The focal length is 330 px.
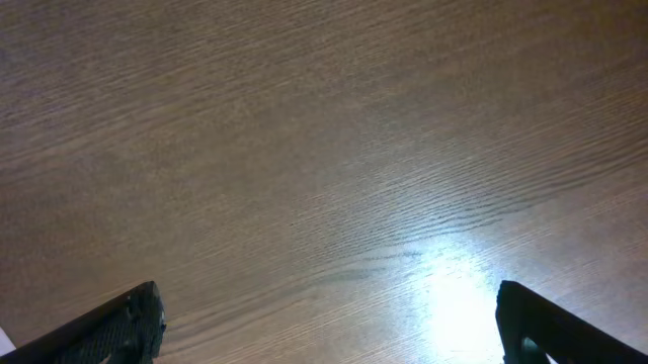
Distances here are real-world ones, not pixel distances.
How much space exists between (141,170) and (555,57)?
0.34 metres

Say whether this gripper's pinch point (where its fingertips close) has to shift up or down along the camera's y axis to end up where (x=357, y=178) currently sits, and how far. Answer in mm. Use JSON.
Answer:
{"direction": "up", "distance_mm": 37}

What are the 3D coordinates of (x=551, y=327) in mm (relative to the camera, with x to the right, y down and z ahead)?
(49, 31, 69)

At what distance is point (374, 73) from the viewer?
9.73 inches

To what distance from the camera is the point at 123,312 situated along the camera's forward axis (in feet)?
0.26

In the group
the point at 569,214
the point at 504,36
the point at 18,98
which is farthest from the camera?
the point at 569,214

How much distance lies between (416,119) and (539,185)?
0.13 metres

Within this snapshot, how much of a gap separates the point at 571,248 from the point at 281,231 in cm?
26.7

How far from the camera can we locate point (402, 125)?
0.845ft

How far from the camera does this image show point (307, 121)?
0.808 feet

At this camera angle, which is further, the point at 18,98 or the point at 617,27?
the point at 617,27

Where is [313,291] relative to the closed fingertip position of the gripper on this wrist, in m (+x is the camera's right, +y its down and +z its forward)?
(-0.006, 0.057, 0.177)

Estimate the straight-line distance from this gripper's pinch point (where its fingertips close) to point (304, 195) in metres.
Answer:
0.16

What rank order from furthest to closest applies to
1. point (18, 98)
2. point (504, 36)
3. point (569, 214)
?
1. point (569, 214)
2. point (504, 36)
3. point (18, 98)

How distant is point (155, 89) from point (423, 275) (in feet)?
0.84

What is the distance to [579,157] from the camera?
0.28 m

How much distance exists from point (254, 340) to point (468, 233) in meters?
0.20

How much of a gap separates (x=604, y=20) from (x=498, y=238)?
0.20 meters

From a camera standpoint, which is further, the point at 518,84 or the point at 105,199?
the point at 518,84

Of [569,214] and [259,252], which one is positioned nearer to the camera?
[259,252]

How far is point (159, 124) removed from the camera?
23.2 cm

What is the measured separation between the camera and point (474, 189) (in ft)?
0.91

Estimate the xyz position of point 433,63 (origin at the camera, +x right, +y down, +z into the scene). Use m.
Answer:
(0.087, -0.091, 0.252)

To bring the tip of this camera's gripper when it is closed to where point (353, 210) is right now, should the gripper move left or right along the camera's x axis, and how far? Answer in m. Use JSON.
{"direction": "right", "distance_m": 0.026}

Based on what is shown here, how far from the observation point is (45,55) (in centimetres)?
21.4

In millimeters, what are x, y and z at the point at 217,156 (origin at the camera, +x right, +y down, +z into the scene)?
(-76, -18, 242)

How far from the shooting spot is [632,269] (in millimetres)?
316
